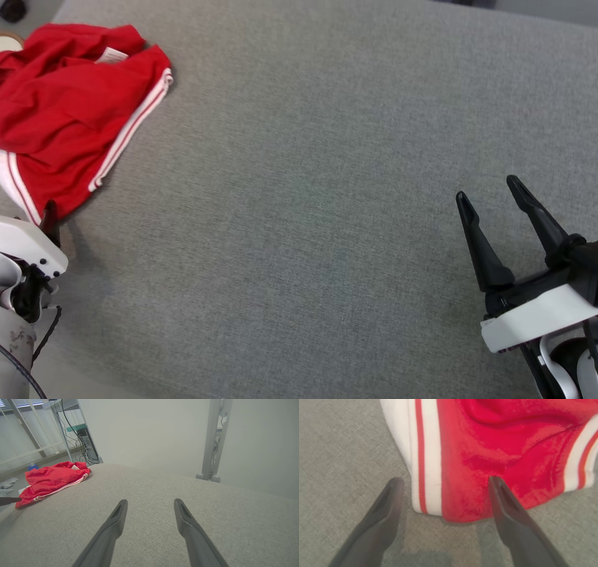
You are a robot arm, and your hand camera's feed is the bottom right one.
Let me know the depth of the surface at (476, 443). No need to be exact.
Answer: 11 centimetres.
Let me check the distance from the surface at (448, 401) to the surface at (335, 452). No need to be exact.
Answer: 8 centimetres.
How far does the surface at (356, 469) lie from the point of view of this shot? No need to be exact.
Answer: 13 centimetres.
